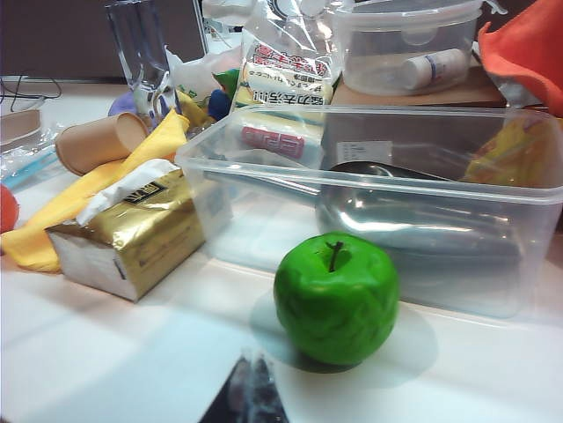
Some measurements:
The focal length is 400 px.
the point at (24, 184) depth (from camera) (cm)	55.9
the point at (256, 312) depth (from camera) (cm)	30.9
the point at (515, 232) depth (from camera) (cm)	23.9
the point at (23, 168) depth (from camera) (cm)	55.7
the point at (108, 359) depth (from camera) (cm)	28.9
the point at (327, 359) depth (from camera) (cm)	24.4
